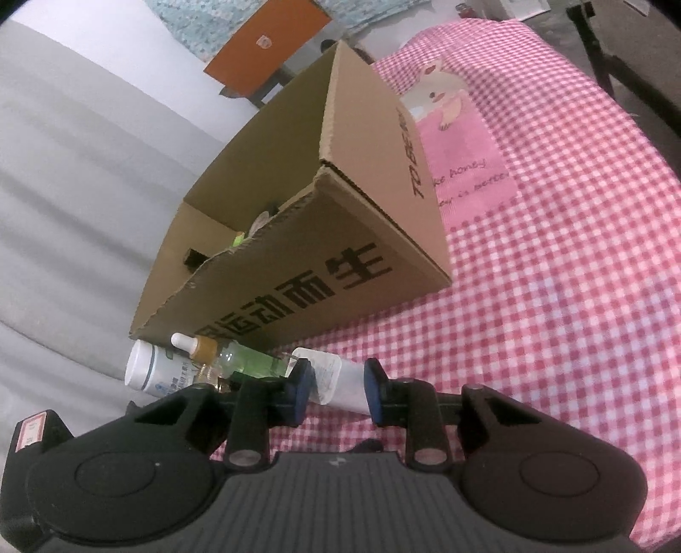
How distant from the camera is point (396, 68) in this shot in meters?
0.348

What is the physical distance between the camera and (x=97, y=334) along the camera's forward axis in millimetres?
926

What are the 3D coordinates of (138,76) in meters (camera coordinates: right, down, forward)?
(-0.917, -0.960, 0.970)

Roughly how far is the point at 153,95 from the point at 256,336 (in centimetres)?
140.1

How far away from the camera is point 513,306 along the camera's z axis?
15.2cm

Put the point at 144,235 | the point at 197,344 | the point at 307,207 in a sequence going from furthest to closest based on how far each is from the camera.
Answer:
the point at 144,235 > the point at 197,344 > the point at 307,207

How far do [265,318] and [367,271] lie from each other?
0.094 metres

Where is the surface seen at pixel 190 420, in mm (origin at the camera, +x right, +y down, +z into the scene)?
(-36, 32, 66)

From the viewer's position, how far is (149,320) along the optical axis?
239mm

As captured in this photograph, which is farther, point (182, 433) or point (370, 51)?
point (370, 51)

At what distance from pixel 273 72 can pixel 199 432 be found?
3.837ft

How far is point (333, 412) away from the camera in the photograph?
20.6cm

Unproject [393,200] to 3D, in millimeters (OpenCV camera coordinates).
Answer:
(27, -45, 156)

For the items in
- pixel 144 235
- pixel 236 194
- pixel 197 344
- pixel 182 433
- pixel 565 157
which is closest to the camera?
pixel 182 433

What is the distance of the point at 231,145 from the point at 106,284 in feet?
3.459

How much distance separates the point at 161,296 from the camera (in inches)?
13.23

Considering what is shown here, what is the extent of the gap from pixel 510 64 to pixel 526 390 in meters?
0.277

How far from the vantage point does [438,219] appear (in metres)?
0.206

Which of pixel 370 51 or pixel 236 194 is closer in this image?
pixel 236 194

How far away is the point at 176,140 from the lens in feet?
3.997

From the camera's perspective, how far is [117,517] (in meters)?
0.032

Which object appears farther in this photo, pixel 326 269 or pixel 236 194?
pixel 236 194

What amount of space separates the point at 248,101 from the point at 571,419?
6.212 ft
